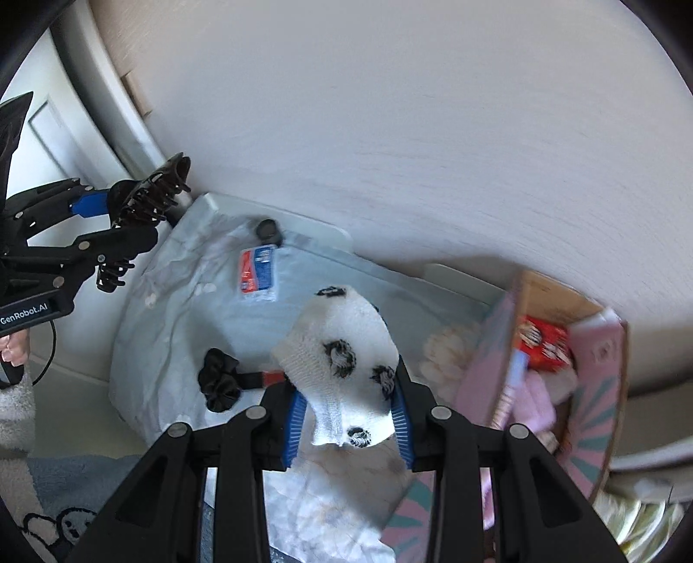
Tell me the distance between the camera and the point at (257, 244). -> 13.9 in.
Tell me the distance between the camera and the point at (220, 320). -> 12.6 in.
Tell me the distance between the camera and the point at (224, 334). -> 12.3 in.
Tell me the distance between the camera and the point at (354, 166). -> 9.2 in.
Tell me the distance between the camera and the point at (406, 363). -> 11.1 in.
